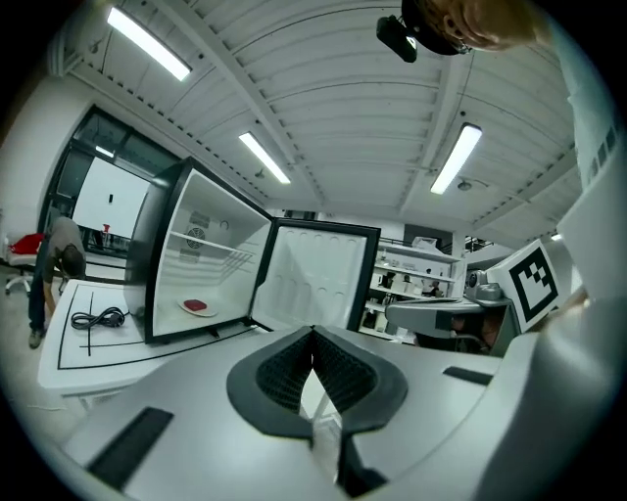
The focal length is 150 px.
Q: distance from camera to the spot at 325,141?
A: 1.88 m
Q: How much larger is the depth of the spot at 402,283 than that of the spot at 227,226?
A: 2.10 m
Q: The spot at 358,304 to the spot at 227,226, how far?
A: 0.64 m
Q: Is the spot at 228,324 farther from the camera than the spot at 302,139? True or false?
A: false
Q: Is it the case that the spot at 396,270 is closer to the camera than the spot at 358,304? True or false?
A: false
Q: Find the distance between the spot at 402,283 and the spot at 228,324.
A: 3.13 m
